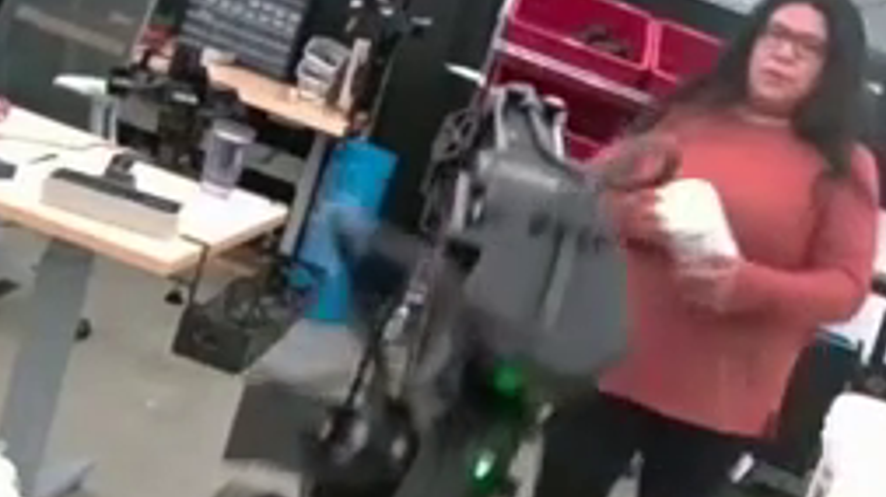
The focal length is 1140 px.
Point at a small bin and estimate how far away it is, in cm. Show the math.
Location: (569, 15)
Edge pixels: (517, 2), (651, 55)
Span in pixels = sqrt((651 - 517)**2 + (55 - 2)**2) = 144 px
Physical span ~ 54.7 cm
Distance = focal length * physical span / span in pixels = 1140 * 54.7 / 144 = 433.0 cm
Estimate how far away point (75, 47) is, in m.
3.527
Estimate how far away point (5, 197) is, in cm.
174.5
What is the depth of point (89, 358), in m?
3.295
